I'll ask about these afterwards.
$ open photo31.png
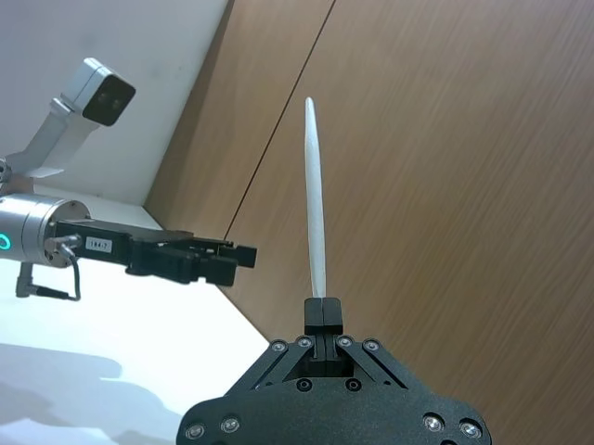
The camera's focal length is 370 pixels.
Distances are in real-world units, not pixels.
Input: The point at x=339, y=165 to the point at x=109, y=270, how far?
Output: 17.3 inches.
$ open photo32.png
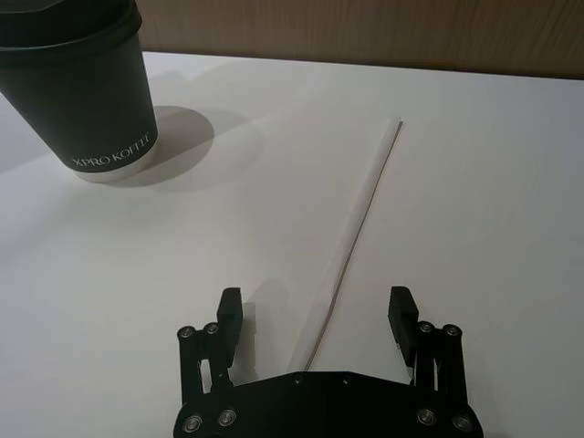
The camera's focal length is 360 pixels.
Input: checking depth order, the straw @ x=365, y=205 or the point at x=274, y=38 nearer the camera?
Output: The straw @ x=365, y=205.
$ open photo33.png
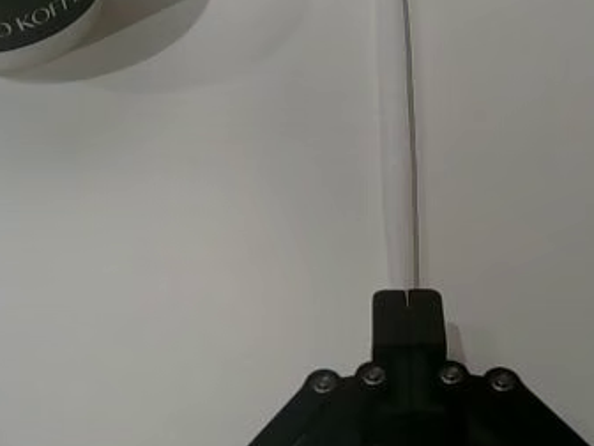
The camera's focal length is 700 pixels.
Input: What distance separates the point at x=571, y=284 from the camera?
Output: 7.5 inches.
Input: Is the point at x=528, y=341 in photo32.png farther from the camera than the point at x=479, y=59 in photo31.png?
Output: Nope.
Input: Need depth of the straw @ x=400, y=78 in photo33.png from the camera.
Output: 9.2 inches.
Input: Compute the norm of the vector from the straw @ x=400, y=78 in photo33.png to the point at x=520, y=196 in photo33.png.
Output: 2.3 inches.
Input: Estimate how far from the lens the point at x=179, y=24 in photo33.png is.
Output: 10.0 inches.
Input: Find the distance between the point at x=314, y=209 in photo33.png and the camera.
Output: 8.2 inches.
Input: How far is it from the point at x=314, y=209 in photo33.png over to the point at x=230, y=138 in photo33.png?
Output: 1.5 inches.
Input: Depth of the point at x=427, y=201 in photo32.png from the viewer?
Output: 9.3 inches.
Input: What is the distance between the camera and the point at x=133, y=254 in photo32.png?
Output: 8.1 inches.
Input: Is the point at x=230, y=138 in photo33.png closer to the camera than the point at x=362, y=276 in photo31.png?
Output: Yep.
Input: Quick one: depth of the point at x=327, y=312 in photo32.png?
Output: 7.3 inches.
